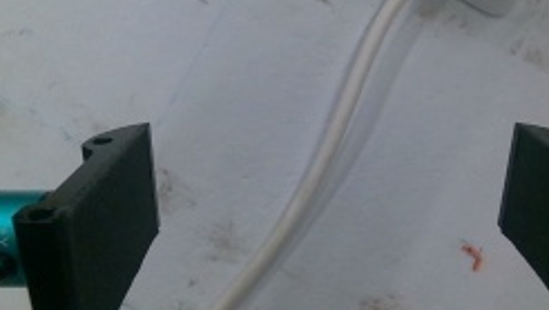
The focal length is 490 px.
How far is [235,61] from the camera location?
23.1 centimetres

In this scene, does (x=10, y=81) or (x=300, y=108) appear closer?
(x=300, y=108)

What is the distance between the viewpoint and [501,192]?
0.668ft

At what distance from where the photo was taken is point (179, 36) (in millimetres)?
238

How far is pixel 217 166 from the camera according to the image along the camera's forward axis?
0.733 feet

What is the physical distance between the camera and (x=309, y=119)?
0.221 meters

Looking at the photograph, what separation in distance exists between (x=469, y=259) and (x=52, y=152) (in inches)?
7.78

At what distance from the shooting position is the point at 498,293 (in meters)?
0.197

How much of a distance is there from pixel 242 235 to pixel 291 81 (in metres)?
0.074

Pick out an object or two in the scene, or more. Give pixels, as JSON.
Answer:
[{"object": "cable", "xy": [338, 128]}]

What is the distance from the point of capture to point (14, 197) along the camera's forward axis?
8.4cm

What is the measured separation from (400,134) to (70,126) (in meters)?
0.157

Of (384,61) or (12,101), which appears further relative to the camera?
(12,101)

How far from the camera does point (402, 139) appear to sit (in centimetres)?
21.3

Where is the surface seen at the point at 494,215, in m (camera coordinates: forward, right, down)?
(0.202, 0.093, 0.025)

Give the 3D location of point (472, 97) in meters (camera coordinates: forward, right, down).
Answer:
(0.212, 0.088, -0.026)

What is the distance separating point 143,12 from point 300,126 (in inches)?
3.90
